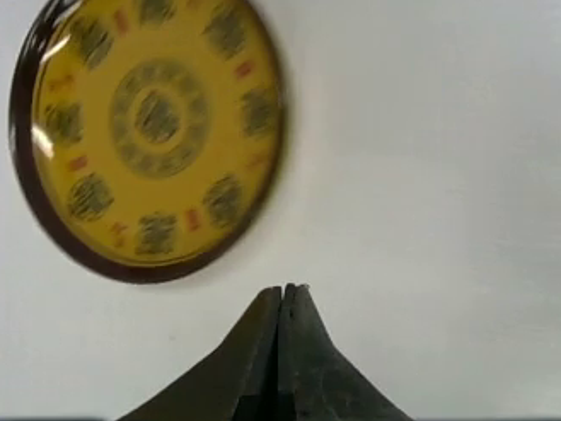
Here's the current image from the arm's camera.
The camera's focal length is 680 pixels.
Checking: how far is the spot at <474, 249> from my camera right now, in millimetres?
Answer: 271mm
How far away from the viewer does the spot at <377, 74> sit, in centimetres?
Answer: 28.3cm
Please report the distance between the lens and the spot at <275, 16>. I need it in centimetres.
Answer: 29.9cm
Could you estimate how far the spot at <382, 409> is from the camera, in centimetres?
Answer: 8.3cm
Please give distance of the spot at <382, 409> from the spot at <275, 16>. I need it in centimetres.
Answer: 24.3cm
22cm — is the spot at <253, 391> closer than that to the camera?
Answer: yes
